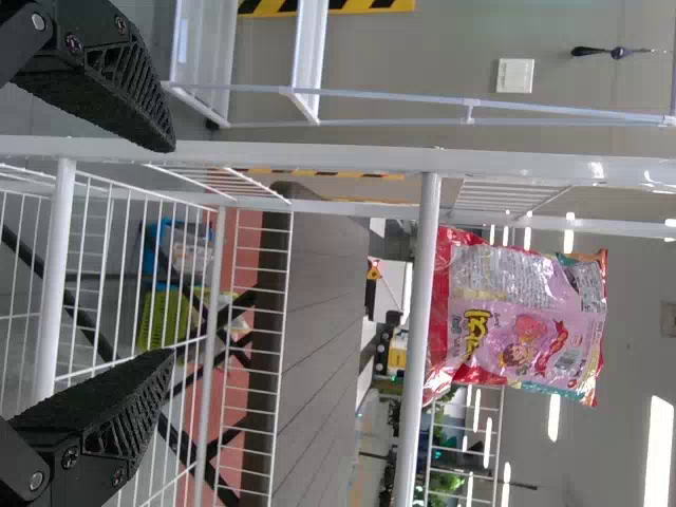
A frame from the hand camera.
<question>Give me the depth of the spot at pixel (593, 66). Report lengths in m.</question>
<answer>1.400 m.</answer>
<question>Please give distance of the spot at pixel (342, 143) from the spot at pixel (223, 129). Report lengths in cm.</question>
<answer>49.5 cm.</answer>
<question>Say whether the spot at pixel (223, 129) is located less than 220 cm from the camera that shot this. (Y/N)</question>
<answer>Y.</answer>
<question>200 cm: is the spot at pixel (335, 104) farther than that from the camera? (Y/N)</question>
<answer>N.</answer>
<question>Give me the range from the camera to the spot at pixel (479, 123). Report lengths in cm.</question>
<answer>136.5 cm.</answer>
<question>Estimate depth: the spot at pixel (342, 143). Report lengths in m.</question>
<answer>1.586 m.</answer>
